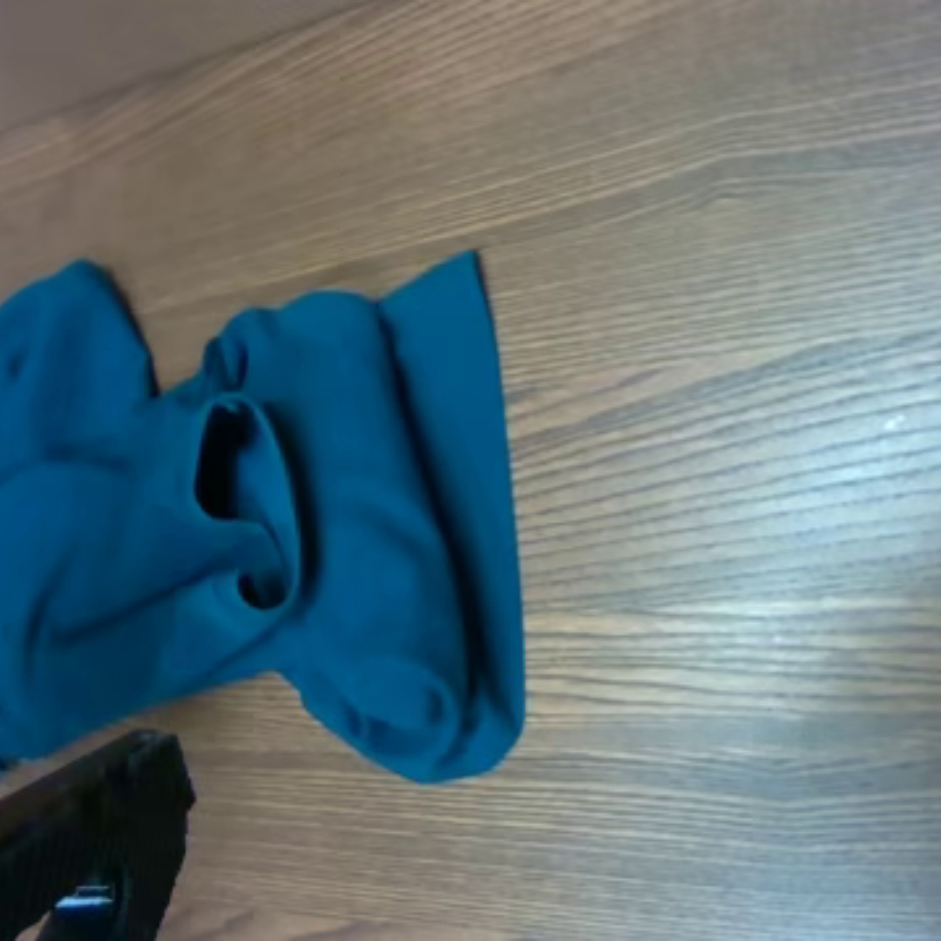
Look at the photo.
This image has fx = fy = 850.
Input: How far is it, along the gripper's heading, from the fingertips to the shirt located at (x=199, y=565)?
Output: 338 mm
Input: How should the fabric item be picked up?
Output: Pinch a raised fold and lift gently
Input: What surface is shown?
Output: It is a brown surface with a wood grain pattern.
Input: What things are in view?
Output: Blue cloth, wooden surface, black gripper part
